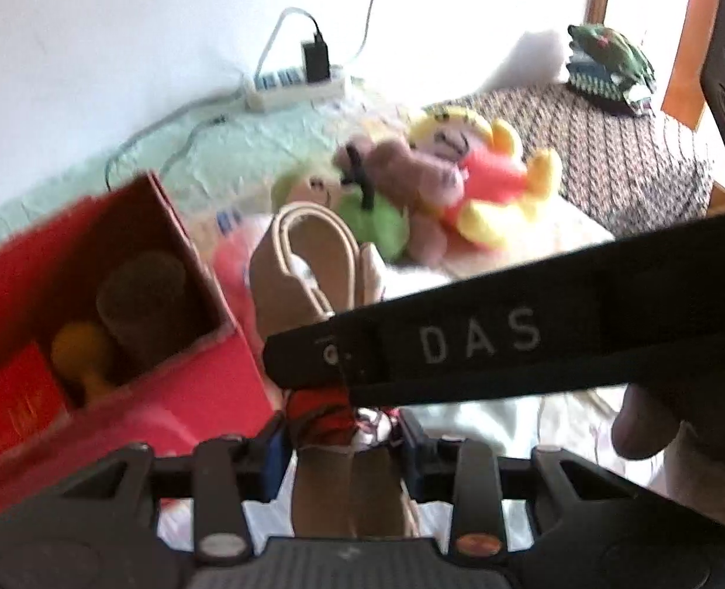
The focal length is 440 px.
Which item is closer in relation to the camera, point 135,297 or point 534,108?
point 135,297

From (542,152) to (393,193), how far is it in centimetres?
14.6

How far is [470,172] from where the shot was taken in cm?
38.5

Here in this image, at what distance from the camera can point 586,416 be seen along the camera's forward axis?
293 mm

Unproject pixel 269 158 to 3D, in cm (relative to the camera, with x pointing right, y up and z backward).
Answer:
(-12.1, 17.8, -54.1)

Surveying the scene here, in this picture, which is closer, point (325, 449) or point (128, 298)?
point (325, 449)

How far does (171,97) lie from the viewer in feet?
2.07

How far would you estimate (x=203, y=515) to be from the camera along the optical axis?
0.210 feet

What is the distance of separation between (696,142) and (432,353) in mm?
1333

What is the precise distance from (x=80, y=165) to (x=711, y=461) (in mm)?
792

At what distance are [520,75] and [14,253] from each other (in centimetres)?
124.0

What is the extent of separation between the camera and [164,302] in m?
0.37

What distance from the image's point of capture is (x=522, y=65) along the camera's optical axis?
1052 mm

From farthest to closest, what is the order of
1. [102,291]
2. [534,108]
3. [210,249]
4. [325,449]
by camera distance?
[534,108] → [210,249] → [102,291] → [325,449]

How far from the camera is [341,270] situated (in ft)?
0.54

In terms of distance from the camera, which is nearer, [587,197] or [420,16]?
[587,197]

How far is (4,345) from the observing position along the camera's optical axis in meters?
0.29

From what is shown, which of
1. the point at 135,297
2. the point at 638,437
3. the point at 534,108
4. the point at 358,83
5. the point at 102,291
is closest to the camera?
the point at 638,437

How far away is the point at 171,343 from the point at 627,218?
78.0 cm

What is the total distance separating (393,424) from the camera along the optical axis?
124 mm

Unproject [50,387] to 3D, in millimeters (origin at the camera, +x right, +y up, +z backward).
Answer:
(-237, -69, -264)

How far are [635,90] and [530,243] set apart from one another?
869 mm

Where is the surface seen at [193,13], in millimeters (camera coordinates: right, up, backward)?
(-267, 457, -556)
